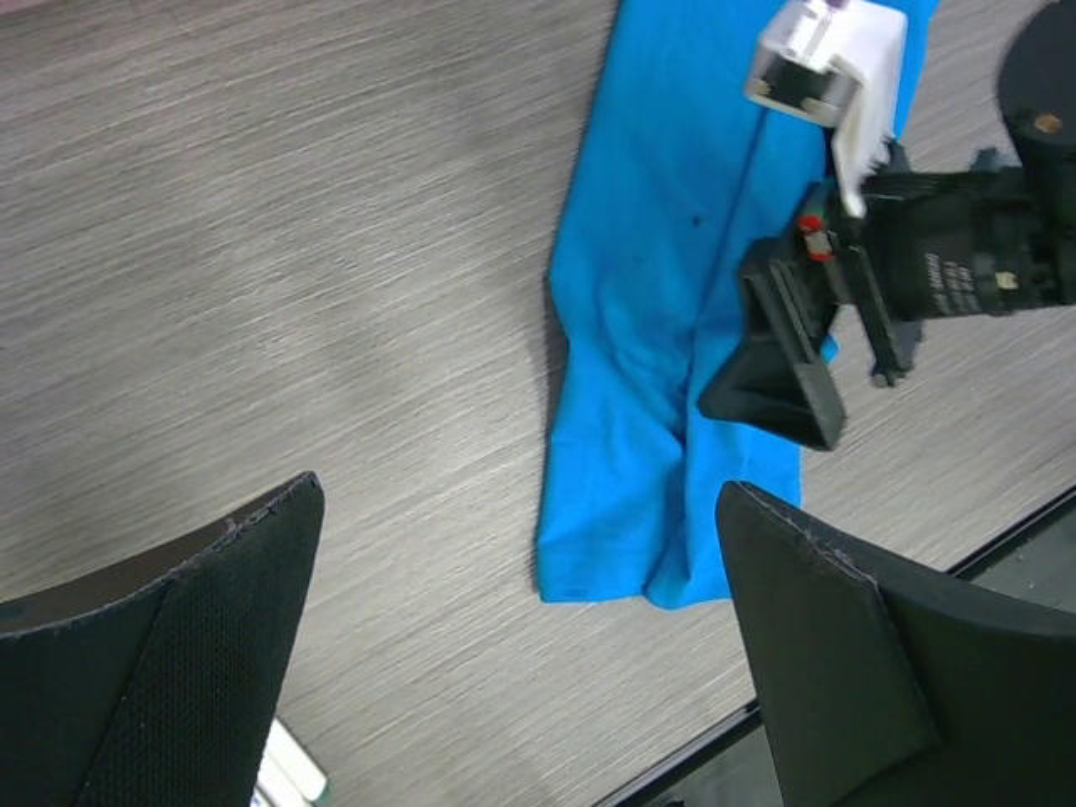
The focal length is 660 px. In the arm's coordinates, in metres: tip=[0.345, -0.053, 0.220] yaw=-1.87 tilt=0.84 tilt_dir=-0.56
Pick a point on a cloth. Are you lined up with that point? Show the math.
Cloth: at (690, 172)
Where the gripper would land if lowered vertically: (418, 413)
Offset right in the picture ≈ 0.151 m
Offset up in the picture ≈ 0.134 m
Picture right, in the arm's axes = (cos(yaw), sin(yaw)) = (cos(-1.87), sin(-1.87)) = (-0.295, -0.956)
Picture up, in the arm's axes = (-sin(yaw), cos(yaw)) = (0.956, -0.295)
Move = offset right × picture right + offset up × picture up = 0.151 × (-0.295, -0.956) + 0.134 × (0.956, -0.295) = (0.084, -0.184) m
Target = tip + move = (0.345, -0.053) + (0.084, -0.184) = (0.429, -0.237) m
Length of the move = √(0.084² + (-0.184)²) = 0.202 m
Lined up (within 0.02 m)? 0.202 ≥ 0.02, so no
